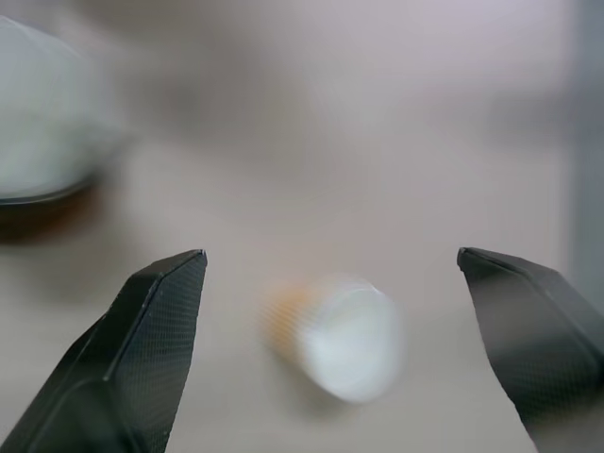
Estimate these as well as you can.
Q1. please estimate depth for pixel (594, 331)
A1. Approximately 6.2 cm

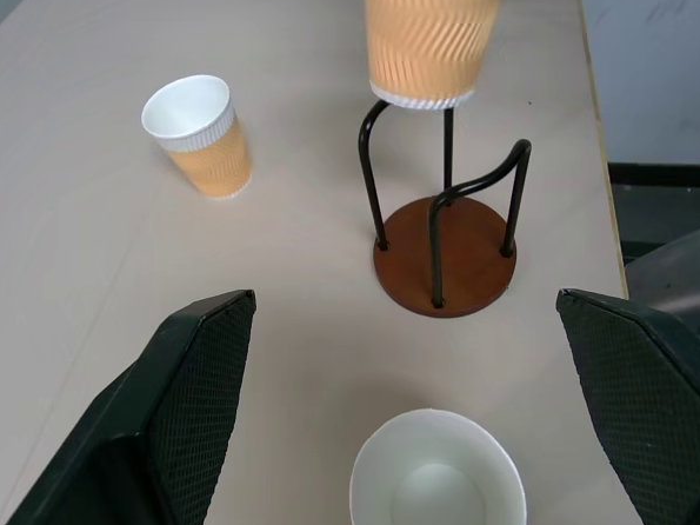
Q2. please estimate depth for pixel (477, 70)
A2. Approximately 22.2 cm

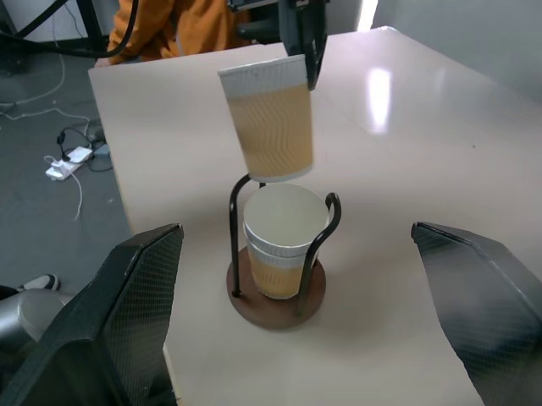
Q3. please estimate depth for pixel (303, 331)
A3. Approximately 32.2 cm

